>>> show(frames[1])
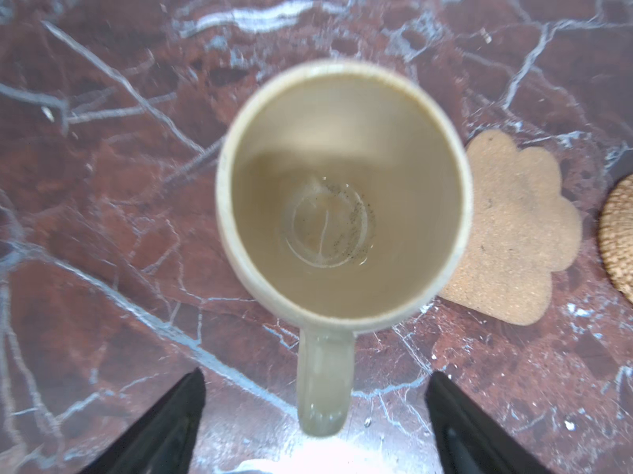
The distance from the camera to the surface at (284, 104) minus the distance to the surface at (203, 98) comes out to -3.7 inches.
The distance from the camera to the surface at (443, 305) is 7.2 inches.
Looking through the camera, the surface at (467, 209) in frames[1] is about 3.5 inches away.
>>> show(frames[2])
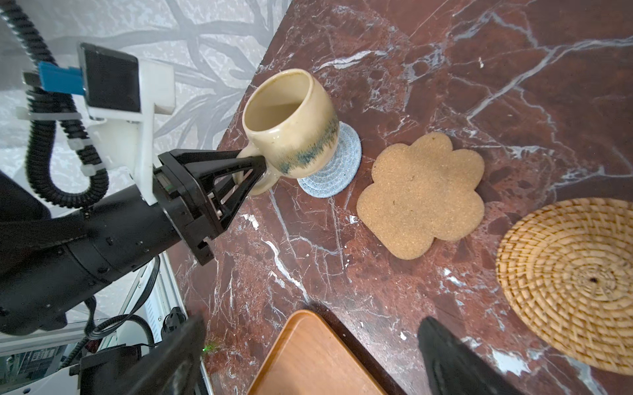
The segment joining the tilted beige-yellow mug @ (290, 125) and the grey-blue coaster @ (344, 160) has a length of 4.4 inches.
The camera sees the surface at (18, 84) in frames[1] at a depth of 7.1 inches.
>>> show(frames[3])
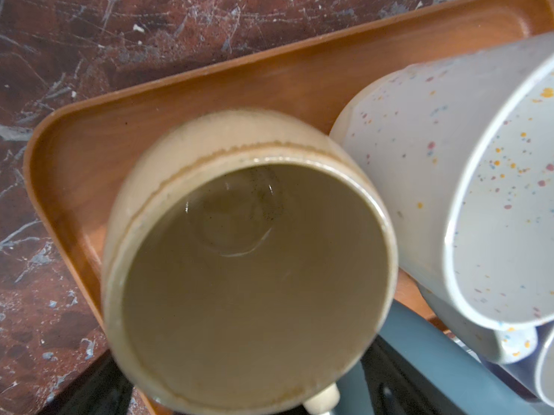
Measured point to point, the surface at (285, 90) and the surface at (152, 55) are 2.8 inches apart.
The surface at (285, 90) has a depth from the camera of 5.6 inches.
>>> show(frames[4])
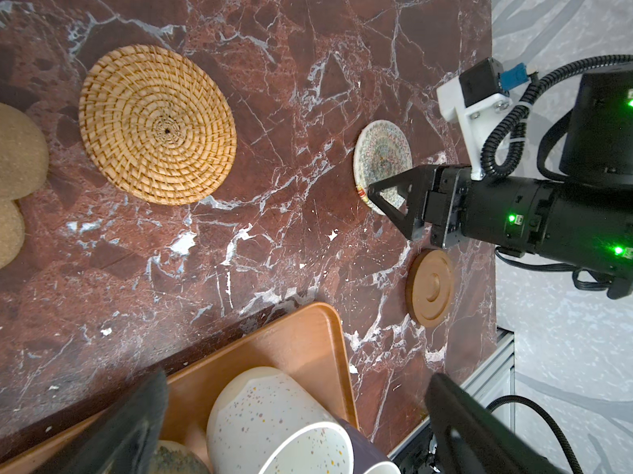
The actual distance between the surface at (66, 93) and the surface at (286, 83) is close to 6.7 inches.
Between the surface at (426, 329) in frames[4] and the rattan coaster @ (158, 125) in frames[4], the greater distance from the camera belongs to the surface at (426, 329) in frames[4].
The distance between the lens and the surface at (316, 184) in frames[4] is 11.3 inches.
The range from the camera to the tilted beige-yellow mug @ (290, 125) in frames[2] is 8.0 inches.
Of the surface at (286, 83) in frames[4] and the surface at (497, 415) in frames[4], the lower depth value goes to the surface at (286, 83) in frames[4].
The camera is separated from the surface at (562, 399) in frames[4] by 23.4 inches.
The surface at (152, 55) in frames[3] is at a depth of 4.8 inches.
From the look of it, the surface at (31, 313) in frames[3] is 5.5 inches from the camera.
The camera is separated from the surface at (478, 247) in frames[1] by 7.2 inches.
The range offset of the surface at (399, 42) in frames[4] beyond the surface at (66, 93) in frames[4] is 7.4 inches.
